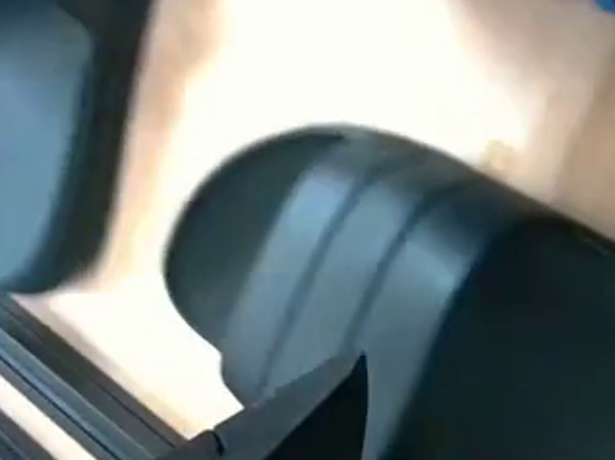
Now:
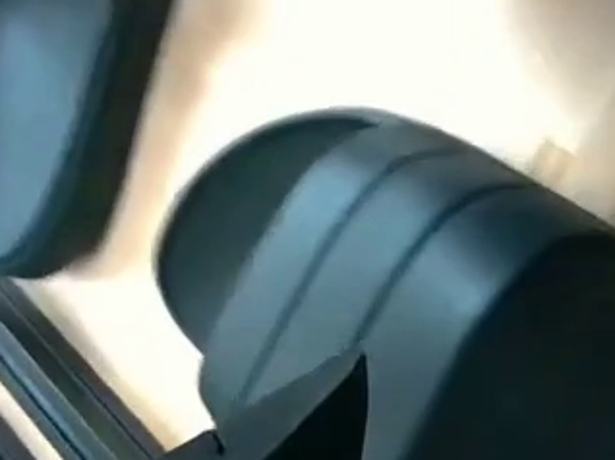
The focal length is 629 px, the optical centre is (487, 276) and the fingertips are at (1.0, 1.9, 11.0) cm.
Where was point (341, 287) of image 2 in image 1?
[340, 277]
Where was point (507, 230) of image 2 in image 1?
[472, 220]
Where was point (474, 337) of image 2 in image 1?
[453, 308]
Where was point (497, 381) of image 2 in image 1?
[473, 340]
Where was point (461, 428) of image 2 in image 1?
[447, 380]
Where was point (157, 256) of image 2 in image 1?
[165, 265]
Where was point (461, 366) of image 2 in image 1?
[445, 333]
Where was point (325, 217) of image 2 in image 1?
[318, 220]
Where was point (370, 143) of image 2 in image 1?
[347, 155]
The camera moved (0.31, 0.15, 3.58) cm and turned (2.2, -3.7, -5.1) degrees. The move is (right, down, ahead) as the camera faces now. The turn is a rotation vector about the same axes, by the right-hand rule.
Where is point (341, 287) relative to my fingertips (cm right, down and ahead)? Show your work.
In image 1: (340, 277)
Lens distortion: small
Without the rotation = (340, 277) rotated by (-2.2, 3.7, 5.1) degrees = (382, 290)
Parallax in x = 382 − 341 = 41 px
Pixels from centre = 382 − 487 = -105 px
Depth = (focal length × move right − pixels from centre × move ahead) ÷ parallax = (629 × 0.31 − (-105) × 3.58) ÷ 41 = (194.99 − (-375.9)) ÷ 41 = 570.89 ÷ 41 = 13.9 cm
Right of the camera = (x − centre x) × depth ÷ focal length = (341 − 487) × 13.9 ÷ 629 = -3.2 cm
Down from the camera = (y − centre y) × depth ÷ focal length = (287 − 276) × 13.9 ÷ 629 = 0.2 cm
Offset = (right, down, depth) − fingertips = (-3.2, 0.2, 13.9) − (1.0, 1.9, 11.0) = (-4.2, -1.7, 2.9) cm
Between the fingers? no
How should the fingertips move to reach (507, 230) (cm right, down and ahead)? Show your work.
In image 1: (472, 220)
Lens distortion: small
Without the rotation = (472, 220) rotated by (-2.2, 3.7, 5.1) degrees = (517, 245)
Parallax in y = 245 − 230 = 15 px
Pixels from centre = 245 − 276 = -31 px
Depth = (focal length × move down − pixels from centre × move ahead) ÷ parallax = (629 × 0.15 − (-31) × 3.58) ÷ 15 = (94.35 − (-110.98)) ÷ 15 = 205.33 ÷ 15 = 13.7 cm
Right of the camera = (x − centre x) × depth ÷ focal length = (507 − 487) × 13.7 ÷ 629 = 0.4 cm
Down from the camera = (y − centre y) × depth ÷ focal length = (230 − 276) × 13.7 ÷ 629 = -1.0 cm
Offset = (right, down, depth) − fingertips = (0.4, -1.0, 13.7) − (1.0, 1.9, 11.0) = (-0.6, -2.9, 2.7) cm
Between the fingers? no
